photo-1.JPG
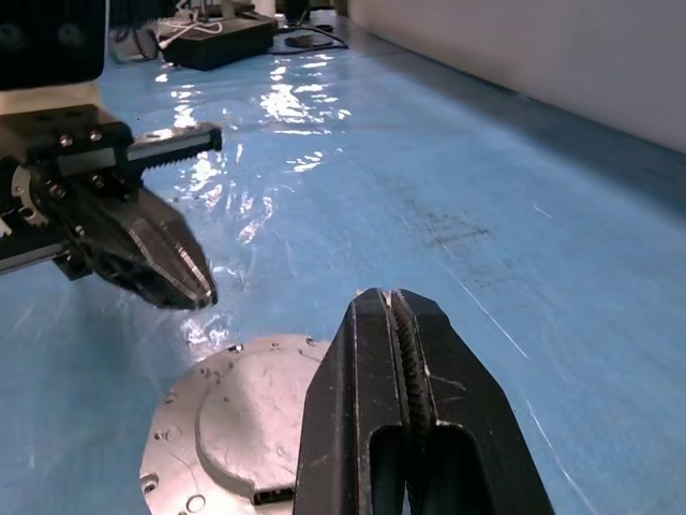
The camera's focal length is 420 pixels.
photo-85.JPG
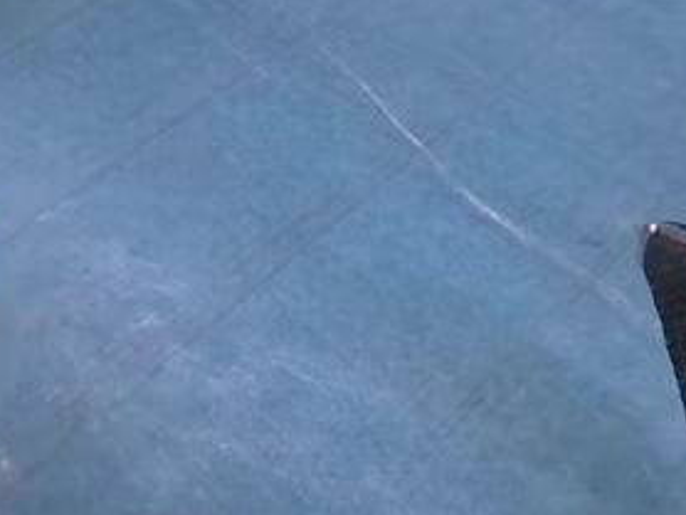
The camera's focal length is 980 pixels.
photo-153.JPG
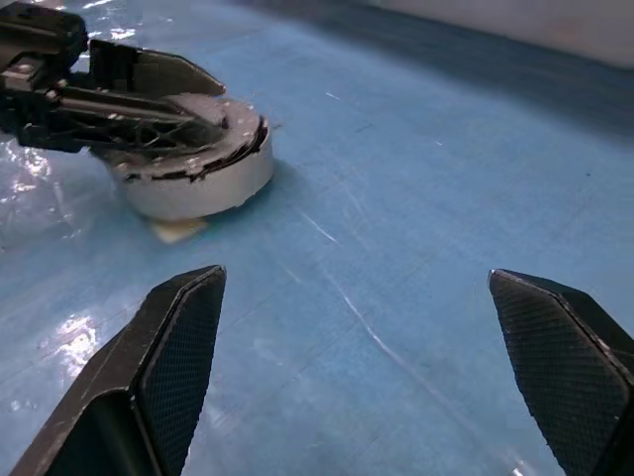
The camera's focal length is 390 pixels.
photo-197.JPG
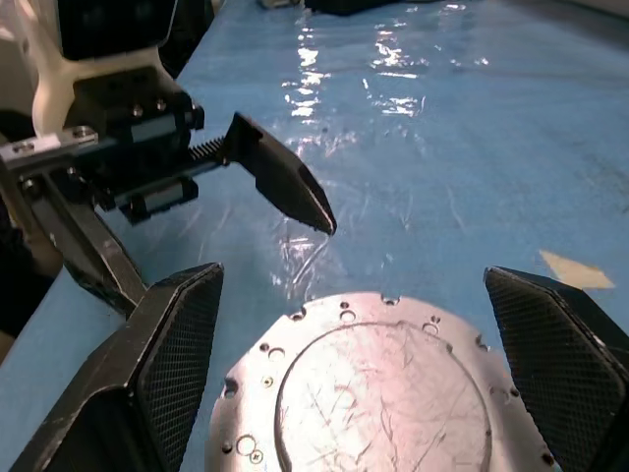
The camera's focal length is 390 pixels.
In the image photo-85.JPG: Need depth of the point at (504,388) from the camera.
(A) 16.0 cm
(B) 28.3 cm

A

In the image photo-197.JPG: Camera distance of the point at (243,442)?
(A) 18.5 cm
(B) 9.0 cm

B

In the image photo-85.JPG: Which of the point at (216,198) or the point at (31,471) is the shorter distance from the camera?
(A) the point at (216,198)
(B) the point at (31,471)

B

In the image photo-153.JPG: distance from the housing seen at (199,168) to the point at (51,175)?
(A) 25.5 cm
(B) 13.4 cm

B

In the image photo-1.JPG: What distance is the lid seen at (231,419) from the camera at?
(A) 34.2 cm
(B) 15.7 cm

B

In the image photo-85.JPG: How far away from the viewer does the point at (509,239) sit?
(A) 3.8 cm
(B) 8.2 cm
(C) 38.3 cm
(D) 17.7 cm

D

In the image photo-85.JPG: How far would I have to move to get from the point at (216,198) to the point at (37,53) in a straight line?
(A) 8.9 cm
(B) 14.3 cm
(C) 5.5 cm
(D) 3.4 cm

C

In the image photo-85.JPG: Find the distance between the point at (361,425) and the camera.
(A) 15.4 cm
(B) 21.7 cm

A

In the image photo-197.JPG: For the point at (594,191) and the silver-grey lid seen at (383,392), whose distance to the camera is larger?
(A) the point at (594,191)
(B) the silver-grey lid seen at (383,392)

A

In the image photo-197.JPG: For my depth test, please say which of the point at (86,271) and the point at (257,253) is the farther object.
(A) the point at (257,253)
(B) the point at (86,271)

A

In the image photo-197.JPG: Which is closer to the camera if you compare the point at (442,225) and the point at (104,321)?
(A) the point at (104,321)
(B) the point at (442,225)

A

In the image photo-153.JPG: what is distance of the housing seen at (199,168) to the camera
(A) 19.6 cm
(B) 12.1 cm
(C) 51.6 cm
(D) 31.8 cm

A

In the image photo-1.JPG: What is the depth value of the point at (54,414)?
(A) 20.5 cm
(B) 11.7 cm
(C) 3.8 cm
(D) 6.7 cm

A

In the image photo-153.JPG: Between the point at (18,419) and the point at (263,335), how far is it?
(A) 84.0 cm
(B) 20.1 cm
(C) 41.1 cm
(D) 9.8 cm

D

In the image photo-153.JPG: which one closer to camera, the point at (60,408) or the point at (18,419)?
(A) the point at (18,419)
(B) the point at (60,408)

B

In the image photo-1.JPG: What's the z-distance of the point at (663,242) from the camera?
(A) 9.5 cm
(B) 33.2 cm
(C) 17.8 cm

B

